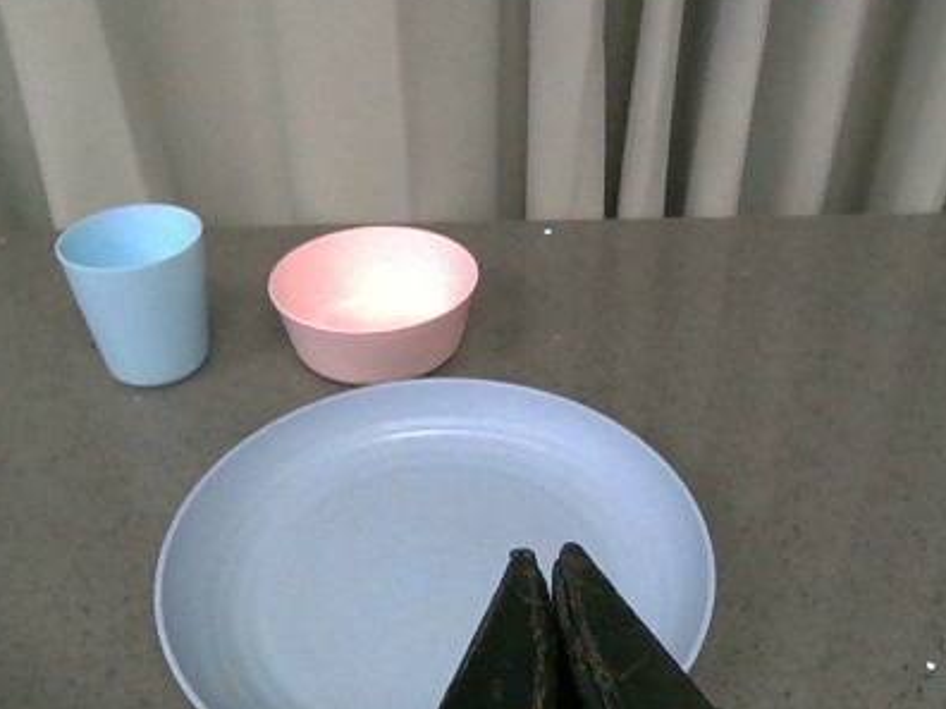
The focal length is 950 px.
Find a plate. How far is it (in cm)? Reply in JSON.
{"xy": [333, 562], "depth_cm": 41.3}
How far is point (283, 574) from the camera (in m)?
0.41
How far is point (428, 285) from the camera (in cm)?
58.7
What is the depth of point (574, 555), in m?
0.10
